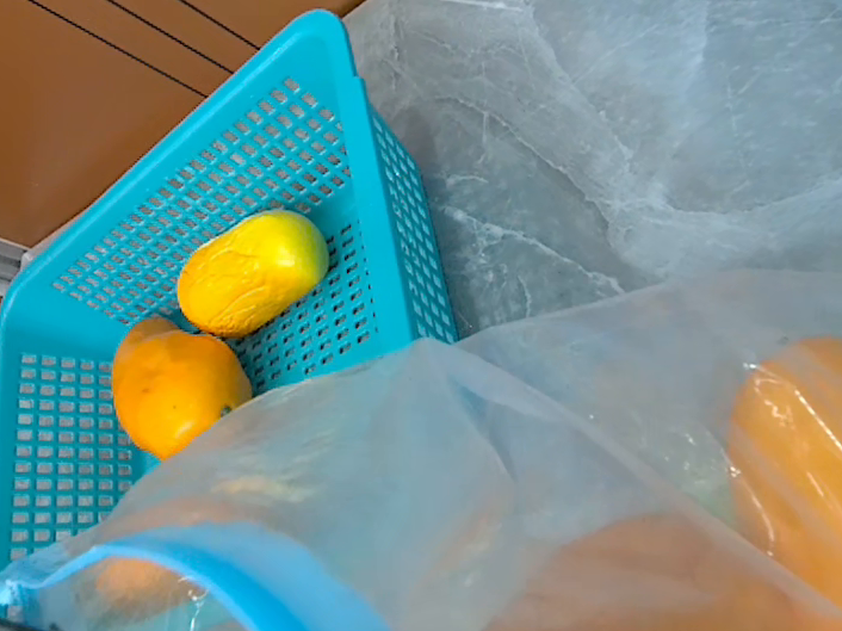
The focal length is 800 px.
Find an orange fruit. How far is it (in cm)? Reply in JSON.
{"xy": [177, 376], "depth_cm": 48.4}
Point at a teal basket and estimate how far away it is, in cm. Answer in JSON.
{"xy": [288, 142], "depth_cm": 48.0}
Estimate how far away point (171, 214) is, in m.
0.520
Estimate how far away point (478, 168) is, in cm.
46.1
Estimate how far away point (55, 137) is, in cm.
70.8
